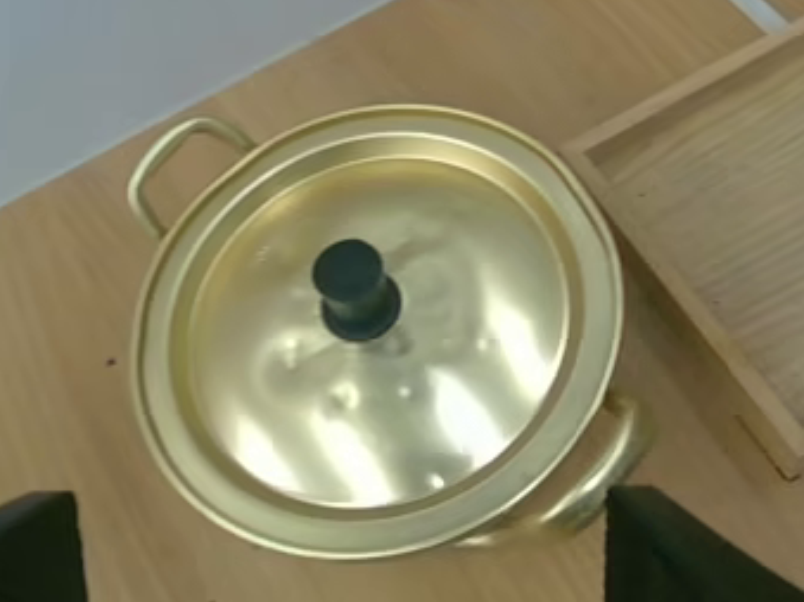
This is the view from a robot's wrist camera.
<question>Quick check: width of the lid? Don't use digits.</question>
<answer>seventeen centimetres</answer>
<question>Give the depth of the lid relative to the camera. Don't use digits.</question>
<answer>thirty centimetres</answer>
